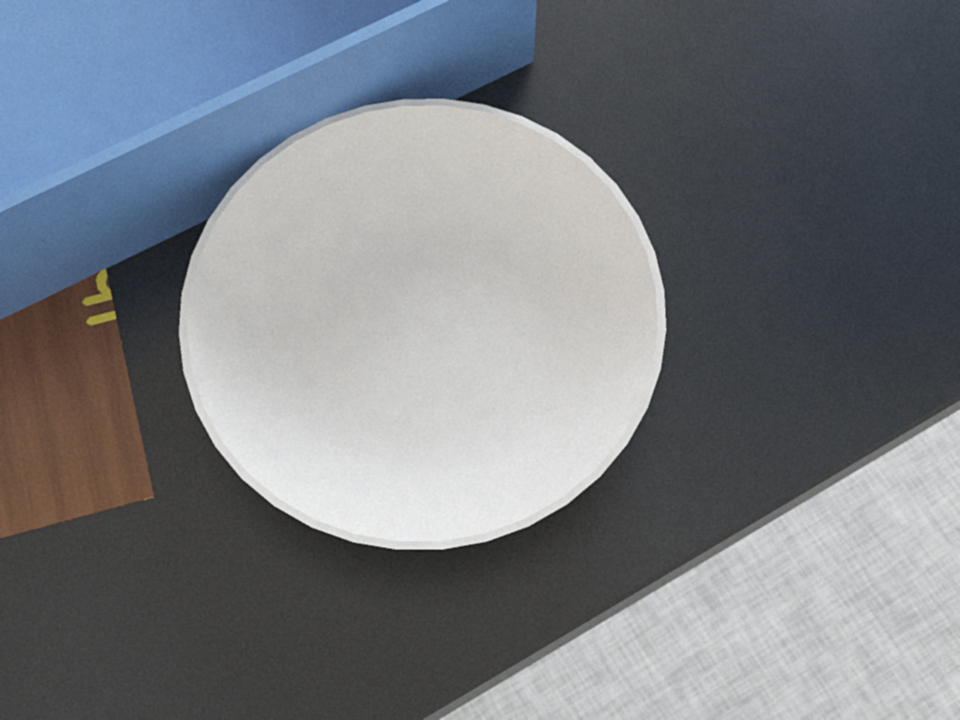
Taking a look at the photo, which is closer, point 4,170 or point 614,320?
point 614,320

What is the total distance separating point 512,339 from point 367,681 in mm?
146

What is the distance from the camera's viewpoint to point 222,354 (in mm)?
586

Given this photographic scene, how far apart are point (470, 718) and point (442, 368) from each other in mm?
905

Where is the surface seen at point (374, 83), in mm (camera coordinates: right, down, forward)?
(-42, -111, 604)

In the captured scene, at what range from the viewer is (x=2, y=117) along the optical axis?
0.644 metres

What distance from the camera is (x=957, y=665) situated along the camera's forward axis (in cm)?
145.5

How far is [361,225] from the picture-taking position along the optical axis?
621 millimetres

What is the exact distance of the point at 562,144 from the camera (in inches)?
23.67

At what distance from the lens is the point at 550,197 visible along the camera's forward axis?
61.1cm

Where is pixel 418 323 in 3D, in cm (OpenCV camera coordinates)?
(-2.5, -1.5, 60.9)

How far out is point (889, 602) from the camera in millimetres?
1477

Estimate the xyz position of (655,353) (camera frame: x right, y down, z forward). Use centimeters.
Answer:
(6.6, -0.2, 57.0)

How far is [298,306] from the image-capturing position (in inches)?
24.03

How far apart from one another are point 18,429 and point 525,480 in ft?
0.666

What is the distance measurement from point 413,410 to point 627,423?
88 mm

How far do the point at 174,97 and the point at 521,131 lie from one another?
6.09 inches

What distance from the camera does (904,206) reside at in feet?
2.067

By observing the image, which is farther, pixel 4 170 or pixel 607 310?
pixel 4 170

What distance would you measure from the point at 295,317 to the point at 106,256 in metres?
0.082
